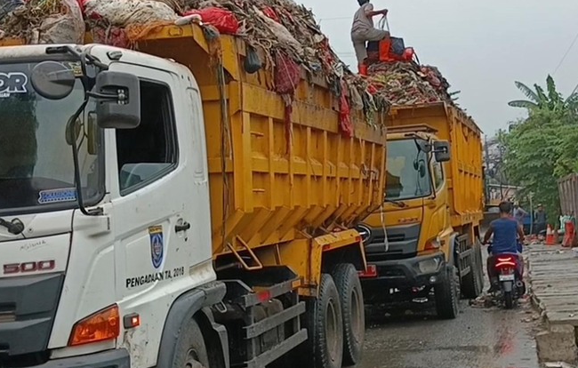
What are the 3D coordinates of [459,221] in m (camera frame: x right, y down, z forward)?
(2.57, 0.57, 13.98)

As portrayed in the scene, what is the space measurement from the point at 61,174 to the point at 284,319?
125 inches

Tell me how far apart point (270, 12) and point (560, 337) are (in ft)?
13.8

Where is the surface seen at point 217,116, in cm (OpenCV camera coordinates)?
(-47, -44, 605)

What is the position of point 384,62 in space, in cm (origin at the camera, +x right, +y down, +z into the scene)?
(152, -193, 1468)

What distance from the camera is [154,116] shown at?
5.46 metres

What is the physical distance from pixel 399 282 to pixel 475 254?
440 centimetres

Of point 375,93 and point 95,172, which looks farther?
point 375,93

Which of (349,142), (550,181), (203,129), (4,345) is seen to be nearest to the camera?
(4,345)

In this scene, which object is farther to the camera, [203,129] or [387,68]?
[387,68]

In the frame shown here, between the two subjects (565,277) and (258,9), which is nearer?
(258,9)

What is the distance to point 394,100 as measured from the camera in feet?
44.4

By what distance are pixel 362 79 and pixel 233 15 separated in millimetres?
4131

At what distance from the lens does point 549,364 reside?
8.57 metres

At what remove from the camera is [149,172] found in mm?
5200

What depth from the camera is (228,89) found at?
19.9 ft

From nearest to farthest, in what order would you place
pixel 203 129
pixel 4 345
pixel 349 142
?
pixel 4 345 → pixel 203 129 → pixel 349 142

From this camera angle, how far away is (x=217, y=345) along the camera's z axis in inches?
232

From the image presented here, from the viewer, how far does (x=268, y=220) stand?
6.85 metres

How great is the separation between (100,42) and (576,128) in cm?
2768

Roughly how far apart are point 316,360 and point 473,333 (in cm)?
360

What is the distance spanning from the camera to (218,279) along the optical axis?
21.9ft

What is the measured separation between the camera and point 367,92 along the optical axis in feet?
33.0
